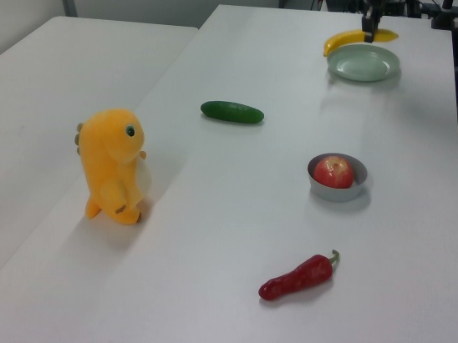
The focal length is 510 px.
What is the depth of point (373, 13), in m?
1.287
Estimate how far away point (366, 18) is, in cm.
127.2
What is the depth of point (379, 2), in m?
1.301
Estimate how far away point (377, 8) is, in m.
1.291
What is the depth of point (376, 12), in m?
1.297
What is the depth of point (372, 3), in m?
1.269
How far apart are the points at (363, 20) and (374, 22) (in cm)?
4.9
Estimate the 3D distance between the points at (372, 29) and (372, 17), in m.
0.044
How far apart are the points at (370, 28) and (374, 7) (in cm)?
5.4
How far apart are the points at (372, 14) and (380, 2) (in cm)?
4.1
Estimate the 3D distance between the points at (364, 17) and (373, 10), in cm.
2.8
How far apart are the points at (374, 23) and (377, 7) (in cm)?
4.2
